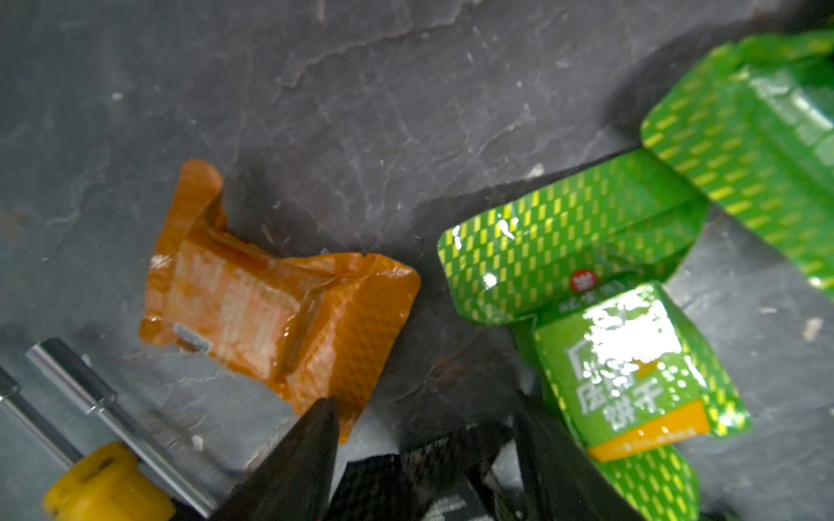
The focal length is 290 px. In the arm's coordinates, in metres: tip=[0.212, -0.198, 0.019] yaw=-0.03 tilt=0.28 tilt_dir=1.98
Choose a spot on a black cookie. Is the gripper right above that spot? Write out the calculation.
Black cookie: at (429, 477)
Where the gripper would land: (424, 395)
Error right in the image ≈ 0.003 m
Error up in the image ≈ -0.021 m
Image right, in the arm's axes = (cos(yaw), sin(yaw)) = (cos(-0.03), sin(-0.03)) = (1.000, -0.030)
Image up, in the arm's axes = (-sin(yaw), cos(yaw)) = (0.030, 1.000)
Move = error right × image right + error up × image up = 0.003 × (1.000, -0.030) + (-0.021) × (0.030, 1.000) = (0.002, -0.021) m
Target = tip + move = (0.212, -0.198) + (0.002, -0.021) = (0.214, -0.219) m
Distance to move = √(0.002² + (-0.021)²) = 0.021 m
Lined up (within 0.02 m)? 0.021 ≥ 0.02, so no
